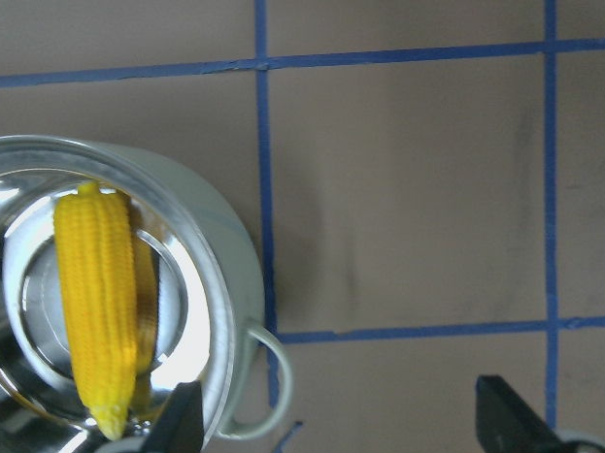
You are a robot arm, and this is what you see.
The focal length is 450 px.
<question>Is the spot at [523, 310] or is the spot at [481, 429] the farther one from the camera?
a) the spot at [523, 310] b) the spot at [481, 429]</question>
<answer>a) the spot at [523, 310]</answer>
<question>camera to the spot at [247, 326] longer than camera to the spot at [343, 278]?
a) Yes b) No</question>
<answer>b) No</answer>
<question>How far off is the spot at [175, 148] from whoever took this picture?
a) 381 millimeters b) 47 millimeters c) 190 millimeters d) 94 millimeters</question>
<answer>a) 381 millimeters</answer>
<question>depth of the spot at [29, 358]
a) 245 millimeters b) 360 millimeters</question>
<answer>b) 360 millimeters</answer>
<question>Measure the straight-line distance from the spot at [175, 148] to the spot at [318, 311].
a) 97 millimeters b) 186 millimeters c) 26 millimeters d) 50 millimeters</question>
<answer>b) 186 millimeters</answer>
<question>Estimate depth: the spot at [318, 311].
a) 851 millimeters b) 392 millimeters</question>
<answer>b) 392 millimeters</answer>
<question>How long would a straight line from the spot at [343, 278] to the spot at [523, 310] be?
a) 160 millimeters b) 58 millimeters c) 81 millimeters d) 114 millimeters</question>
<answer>a) 160 millimeters</answer>
